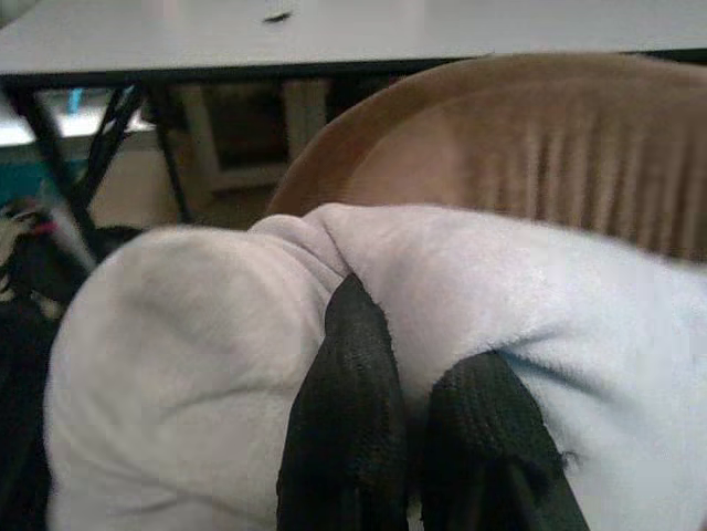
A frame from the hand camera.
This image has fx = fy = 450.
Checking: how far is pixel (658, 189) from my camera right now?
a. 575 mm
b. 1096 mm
a
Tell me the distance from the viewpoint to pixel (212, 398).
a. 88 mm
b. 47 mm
a
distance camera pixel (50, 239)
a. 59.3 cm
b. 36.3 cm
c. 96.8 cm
c
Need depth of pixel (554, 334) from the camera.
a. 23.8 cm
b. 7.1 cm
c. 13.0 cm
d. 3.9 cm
b
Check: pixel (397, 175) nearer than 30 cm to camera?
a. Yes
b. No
b
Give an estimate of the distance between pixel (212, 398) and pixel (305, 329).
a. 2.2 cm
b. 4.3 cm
a
